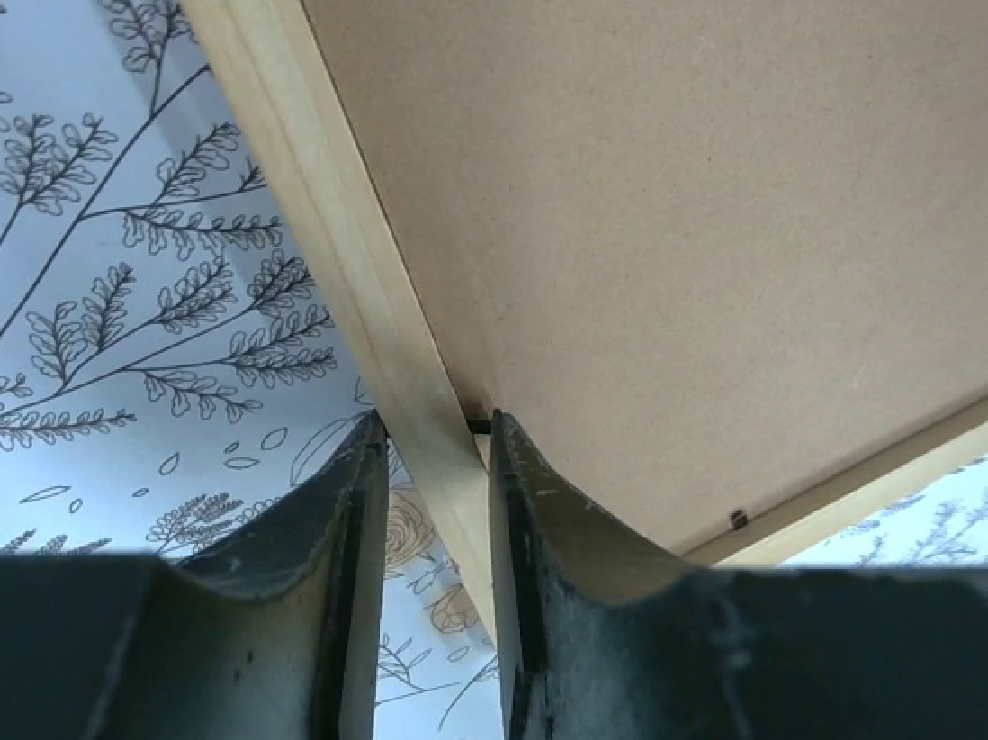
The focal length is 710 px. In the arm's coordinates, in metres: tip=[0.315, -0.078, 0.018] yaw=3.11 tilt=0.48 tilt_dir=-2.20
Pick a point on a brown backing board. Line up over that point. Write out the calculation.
Brown backing board: at (686, 153)
Going straight down, the gripper lands at: (438, 433)
Gap right in the picture ≈ 0.051 m
Gap up in the picture ≈ 0.056 m
Picture right, in the arm's axes = (cos(yaw), sin(yaw)) = (cos(3.11), sin(3.11)) = (-1.000, 0.032)
Picture up, in the arm's axes = (-sin(yaw), cos(yaw)) = (-0.032, -1.000)
Move = gap right · picture right + gap up · picture up = 0.051 · (-1.000, 0.032) + 0.056 · (-0.032, -1.000) = (-0.053, -0.054) m
New position = tip + move = (0.315, -0.078) + (-0.053, -0.054) = (0.262, -0.132) m
Length of the move = √((-0.053)² + (-0.054)²) = 0.076 m
Lined up before moving (within 0.02 m)? 0.076 ≥ 0.02, so no
